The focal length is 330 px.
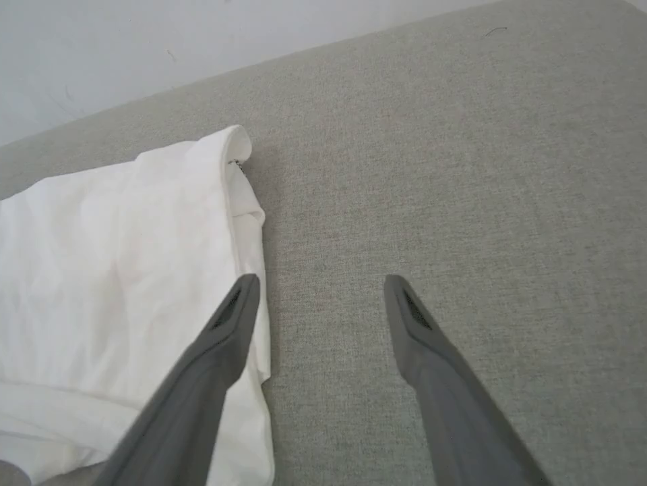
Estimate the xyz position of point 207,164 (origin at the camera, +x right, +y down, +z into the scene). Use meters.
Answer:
(-0.069, -0.046, 0.195)

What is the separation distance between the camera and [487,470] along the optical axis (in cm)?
5.5

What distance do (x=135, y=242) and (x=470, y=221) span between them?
19.0cm

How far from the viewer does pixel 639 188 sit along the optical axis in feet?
0.542

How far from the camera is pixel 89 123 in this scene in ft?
1.342

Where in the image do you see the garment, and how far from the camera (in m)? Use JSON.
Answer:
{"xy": [69, 262], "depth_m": 0.213}

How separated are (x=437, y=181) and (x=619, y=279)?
0.324 ft

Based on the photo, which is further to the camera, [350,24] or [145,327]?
[350,24]

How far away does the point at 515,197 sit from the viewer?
0.178 meters

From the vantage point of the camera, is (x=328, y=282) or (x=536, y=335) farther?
(x=328, y=282)

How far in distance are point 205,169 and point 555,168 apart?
20.0cm

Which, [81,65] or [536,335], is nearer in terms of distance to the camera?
[536,335]

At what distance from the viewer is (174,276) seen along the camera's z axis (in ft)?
0.600

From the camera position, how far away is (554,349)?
135mm

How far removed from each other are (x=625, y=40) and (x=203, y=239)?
35.2cm

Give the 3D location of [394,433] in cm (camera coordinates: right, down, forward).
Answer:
(3.0, 7.9, 13.7)

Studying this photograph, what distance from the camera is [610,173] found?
17.4cm

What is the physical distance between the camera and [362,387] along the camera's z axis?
5.85 inches
